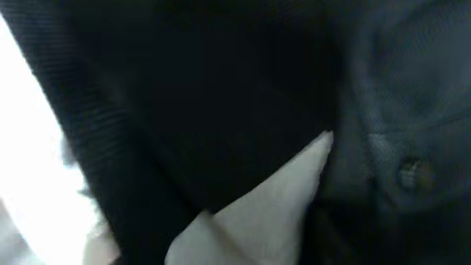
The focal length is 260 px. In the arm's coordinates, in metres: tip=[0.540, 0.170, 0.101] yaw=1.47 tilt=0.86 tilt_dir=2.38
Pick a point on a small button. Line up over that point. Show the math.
Small button: pixel (411, 173)
Spot straight below the gripper: (251, 214)
Gap right in the image ≈ 0.064 m
Gap up in the image ≈ 0.015 m
Image right, in the arm's axes = (cos(yaw), sin(yaw)) = (cos(1.47), sin(1.47)) = (0.101, 0.995)
Image up, in the arm's axes = (-sin(yaw), cos(yaw)) = (-0.995, 0.101)
Move = gap right · image right + gap up · image up = 0.064 · (0.101, 0.995) + 0.015 · (-0.995, 0.101) = (-0.008, 0.065) m
Target = tip + move = (0.540, 0.170) + (-0.008, 0.065) = (0.532, 0.235) m
Distance to move = √((-0.008)² + 0.065²) = 0.065 m
Lined up before moving (within 0.02 m)? 0.065 ≥ 0.02, so no
